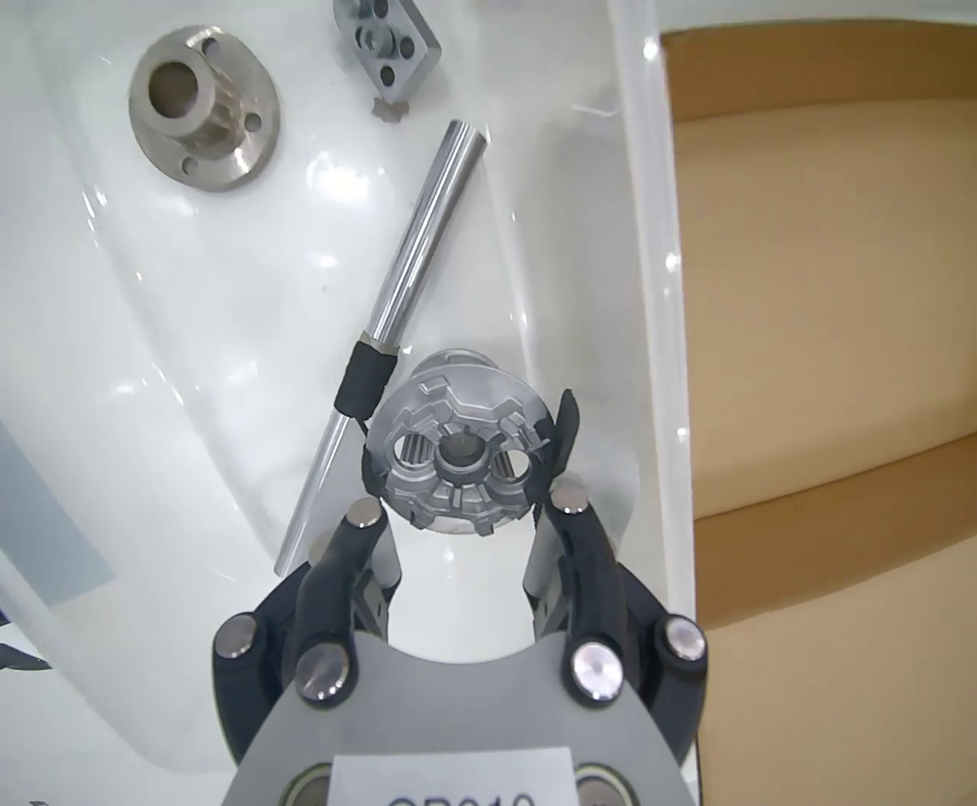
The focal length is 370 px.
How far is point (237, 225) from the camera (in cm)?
15.0
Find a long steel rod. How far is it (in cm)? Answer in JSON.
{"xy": [416, 252], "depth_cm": 15.2}
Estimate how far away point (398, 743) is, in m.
0.050
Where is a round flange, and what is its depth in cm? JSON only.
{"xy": [202, 126], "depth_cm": 12.1}
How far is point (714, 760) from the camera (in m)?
0.176
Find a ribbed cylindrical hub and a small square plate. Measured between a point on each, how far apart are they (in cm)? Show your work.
Ribbed cylindrical hub: at (450, 428), depth: about 10.6 cm
Small square plate: at (385, 38), depth: about 11.6 cm
Gap in the image plane: about 13.3 cm
Depth gap = 11.6 - 10.6 = 1.0 cm
Straight-line distance = sqrt(gap in the image plane^2 + depth gap^2) = sqrt(13.3^2 + 1.0^2) = 13.3 cm
